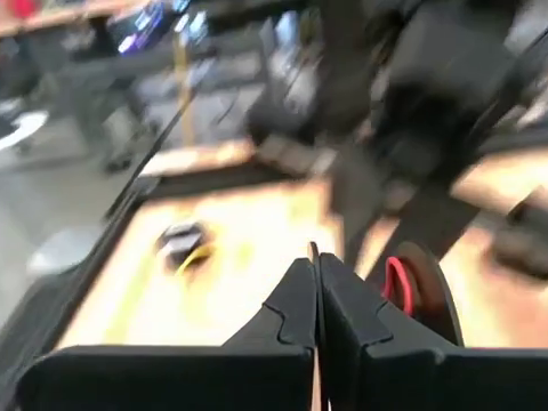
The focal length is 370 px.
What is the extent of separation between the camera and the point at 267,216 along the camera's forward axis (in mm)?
548

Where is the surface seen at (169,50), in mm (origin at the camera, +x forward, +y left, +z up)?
(2093, 586, 870)

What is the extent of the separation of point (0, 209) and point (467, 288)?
9.339 ft

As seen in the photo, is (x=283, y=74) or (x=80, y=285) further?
(x=283, y=74)

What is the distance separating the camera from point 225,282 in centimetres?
45.6

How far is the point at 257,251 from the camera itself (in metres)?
0.49

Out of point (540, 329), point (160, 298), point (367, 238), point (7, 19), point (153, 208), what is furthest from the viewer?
point (7, 19)

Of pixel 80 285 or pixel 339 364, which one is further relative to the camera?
pixel 80 285

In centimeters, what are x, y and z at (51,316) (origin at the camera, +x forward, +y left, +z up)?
(44.7, 26.7, -13.4)

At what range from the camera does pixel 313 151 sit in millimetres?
217

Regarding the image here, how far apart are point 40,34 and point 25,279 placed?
133.2cm

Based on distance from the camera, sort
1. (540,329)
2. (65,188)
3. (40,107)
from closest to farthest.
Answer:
(540,329) < (65,188) < (40,107)

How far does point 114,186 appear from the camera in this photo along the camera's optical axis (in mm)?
2353

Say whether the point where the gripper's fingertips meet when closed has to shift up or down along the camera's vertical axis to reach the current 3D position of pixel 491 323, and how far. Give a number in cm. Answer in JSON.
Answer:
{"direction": "down", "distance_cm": 9.1}

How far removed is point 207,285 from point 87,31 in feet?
7.89

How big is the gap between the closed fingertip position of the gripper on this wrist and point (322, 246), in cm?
36.9

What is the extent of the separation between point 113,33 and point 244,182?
7.533ft

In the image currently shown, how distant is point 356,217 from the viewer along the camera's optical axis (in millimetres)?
181

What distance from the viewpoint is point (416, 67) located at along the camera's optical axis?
160 mm

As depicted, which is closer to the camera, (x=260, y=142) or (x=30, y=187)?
(x=260, y=142)

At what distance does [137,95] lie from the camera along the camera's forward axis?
2451 mm

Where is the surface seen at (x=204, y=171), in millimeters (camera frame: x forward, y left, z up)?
(673, 124, 61)

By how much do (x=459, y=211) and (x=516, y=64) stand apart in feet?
0.23

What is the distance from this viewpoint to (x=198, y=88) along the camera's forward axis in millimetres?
2161

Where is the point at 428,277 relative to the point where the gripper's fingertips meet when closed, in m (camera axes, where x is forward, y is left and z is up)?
(0.002, -0.035, -0.002)

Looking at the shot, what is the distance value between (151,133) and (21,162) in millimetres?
1160

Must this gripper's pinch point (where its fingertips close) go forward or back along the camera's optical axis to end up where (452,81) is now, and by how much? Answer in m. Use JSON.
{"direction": "forward", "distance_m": 0.045}
